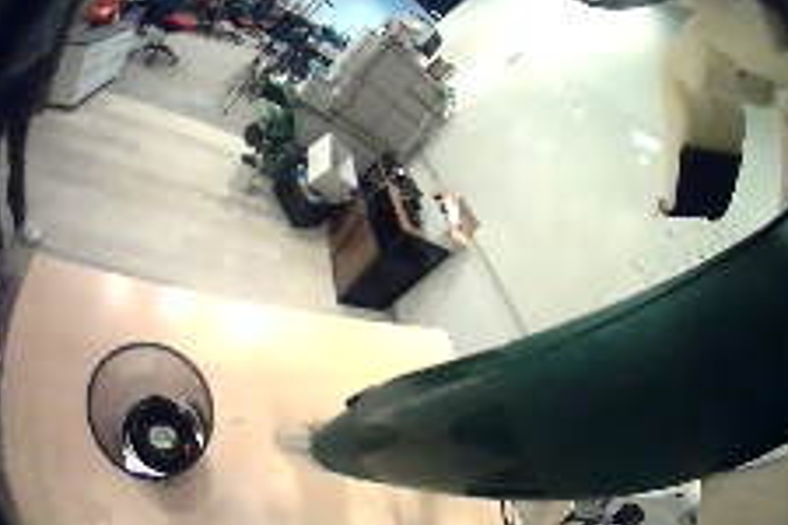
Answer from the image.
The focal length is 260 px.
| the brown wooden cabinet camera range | 1.490 metres. |
